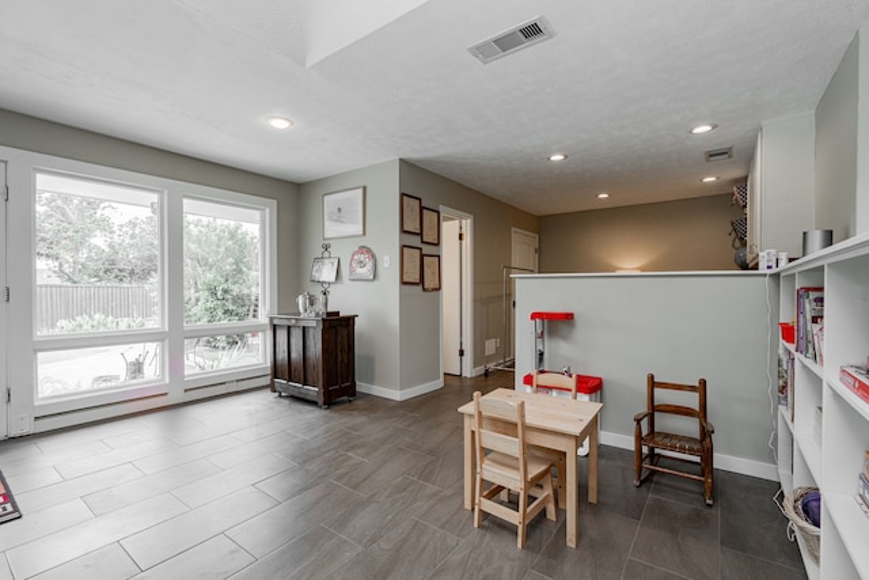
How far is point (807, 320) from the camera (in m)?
1.75
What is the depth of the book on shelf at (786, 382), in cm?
236.0
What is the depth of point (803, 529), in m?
1.67
